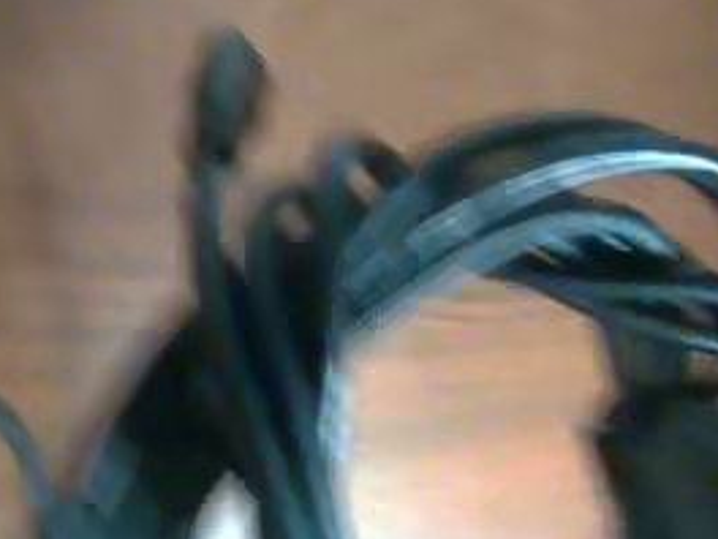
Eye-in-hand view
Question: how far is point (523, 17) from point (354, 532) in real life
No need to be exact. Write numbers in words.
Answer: eleven inches

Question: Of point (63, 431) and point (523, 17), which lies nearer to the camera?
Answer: point (63, 431)

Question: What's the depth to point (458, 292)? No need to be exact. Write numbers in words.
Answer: seventeen inches

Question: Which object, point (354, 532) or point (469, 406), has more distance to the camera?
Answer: point (469, 406)

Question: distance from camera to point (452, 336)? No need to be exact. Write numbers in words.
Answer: seventeen inches

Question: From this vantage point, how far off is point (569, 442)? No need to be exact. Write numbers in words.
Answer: twenty inches

